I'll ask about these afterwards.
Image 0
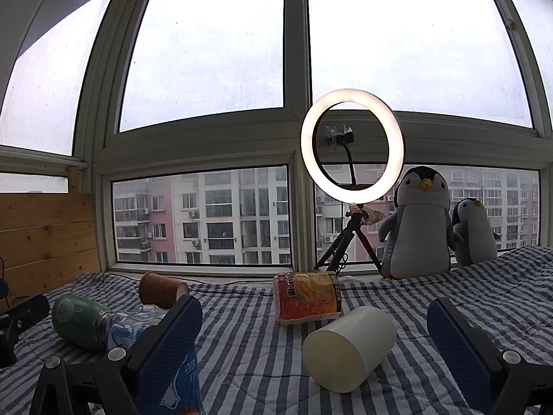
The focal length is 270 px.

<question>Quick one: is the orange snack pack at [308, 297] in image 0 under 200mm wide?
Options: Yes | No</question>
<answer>Yes</answer>
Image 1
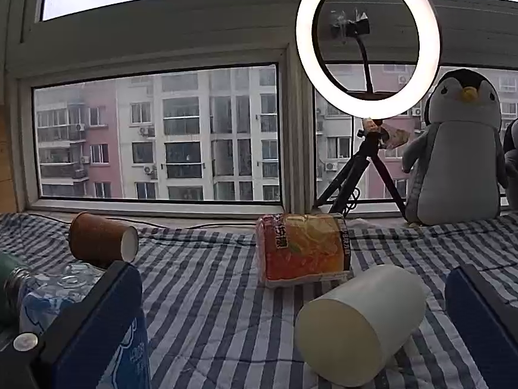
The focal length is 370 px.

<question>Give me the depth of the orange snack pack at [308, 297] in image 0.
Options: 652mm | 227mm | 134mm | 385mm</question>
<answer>385mm</answer>
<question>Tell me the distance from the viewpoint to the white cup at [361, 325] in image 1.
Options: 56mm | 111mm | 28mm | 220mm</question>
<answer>220mm</answer>
